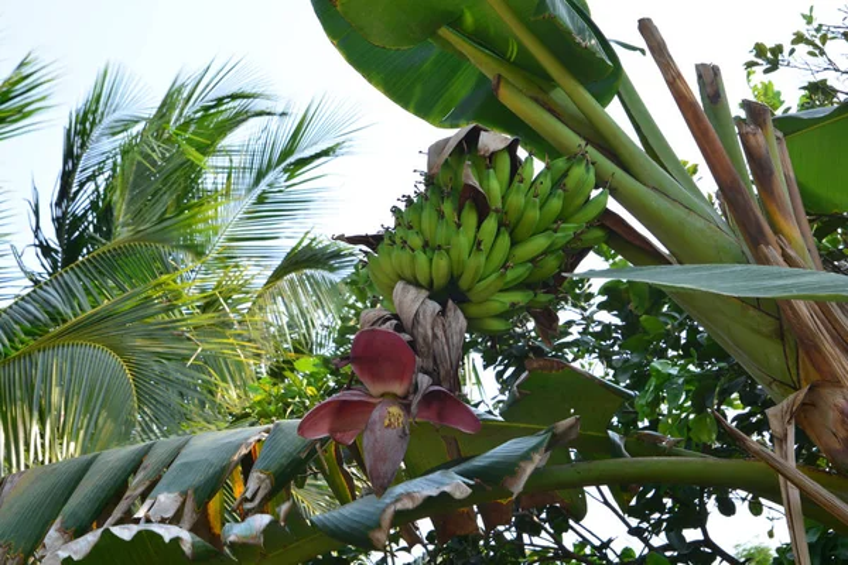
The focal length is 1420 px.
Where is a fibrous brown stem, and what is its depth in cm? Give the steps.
Location: (710, 146)
Endpoints: (645, 19), (763, 245)
Size in pixels = sqrt((763 - 645)^2 + (245 - 19)^2) = 255 px
True size ≈ 47.5 cm
Depth = focal length * true size / size in pixels = 1420 * 47.5 / 255 = 264.5 cm
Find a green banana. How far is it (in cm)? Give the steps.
Location: (577, 187)
Endpoints: (564, 218), (587, 157)
Size in pixels = sqrt((587 - 564)^2 + (218 - 157)^2) = 65 px
True size ≈ 12.3 cm
Depth = focal length * true size / size in pixels = 1420 * 12.3 / 65 = 268.7 cm
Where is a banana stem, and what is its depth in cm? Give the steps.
Location: (629, 189)
Endpoints: (493, 85), (745, 260)
Size in pixels = sqrt((745 - 493)^2 + (260 - 85)^2) = 307 px
True size ≈ 58.3 cm
Depth = focal length * true size / size in pixels = 1420 * 58.3 / 307 = 269.7 cm
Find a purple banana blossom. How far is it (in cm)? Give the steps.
Location: (383, 406)
Endpoints: (307, 438), (441, 387)
Size in pixels = sqrt((441 - 307)^2 + (438 - 387)^2) = 143 px
True size ≈ 23.7 cm
Depth = focal length * true size / size in pixels = 1420 * 23.7 / 143 = 235.3 cm
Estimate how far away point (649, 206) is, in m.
2.695
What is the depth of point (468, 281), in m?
2.558
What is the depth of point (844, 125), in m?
3.192
